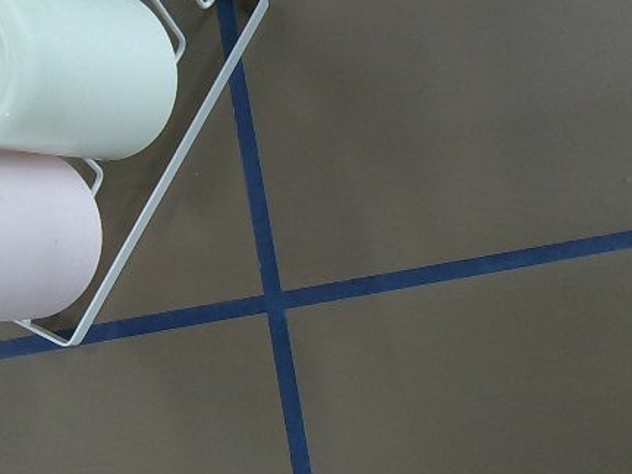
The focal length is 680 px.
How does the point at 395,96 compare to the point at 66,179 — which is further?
the point at 395,96

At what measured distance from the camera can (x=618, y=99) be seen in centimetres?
38.7

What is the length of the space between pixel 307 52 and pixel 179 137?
0.088 m

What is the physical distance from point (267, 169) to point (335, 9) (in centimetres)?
10.2

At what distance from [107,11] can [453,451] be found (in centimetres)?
27.2

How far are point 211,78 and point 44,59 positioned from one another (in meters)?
0.163

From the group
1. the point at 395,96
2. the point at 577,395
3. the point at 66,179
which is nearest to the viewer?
the point at 66,179

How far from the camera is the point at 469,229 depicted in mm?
379

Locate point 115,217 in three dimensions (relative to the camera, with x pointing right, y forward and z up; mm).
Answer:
(-112, 383, 11)

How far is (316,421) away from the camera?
0.366 metres

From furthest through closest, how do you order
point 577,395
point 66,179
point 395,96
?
1. point 395,96
2. point 577,395
3. point 66,179

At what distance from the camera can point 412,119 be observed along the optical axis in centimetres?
38.8

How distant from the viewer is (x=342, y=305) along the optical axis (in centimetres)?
37.4

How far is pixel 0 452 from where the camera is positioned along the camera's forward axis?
367 millimetres

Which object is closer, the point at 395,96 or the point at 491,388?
the point at 491,388

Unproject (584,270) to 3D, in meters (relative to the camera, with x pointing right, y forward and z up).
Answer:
(0.148, 0.374, -0.019)

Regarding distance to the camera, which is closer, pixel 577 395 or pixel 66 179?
pixel 66 179

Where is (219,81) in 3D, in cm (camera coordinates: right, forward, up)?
(-5.5, 39.2, 8.8)

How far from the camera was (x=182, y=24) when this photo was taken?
0.398 metres

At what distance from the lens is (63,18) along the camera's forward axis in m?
0.246

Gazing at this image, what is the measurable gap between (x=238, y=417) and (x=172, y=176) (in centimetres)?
13.8

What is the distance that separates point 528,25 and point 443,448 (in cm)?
24.3

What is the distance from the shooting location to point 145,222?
1.251 feet
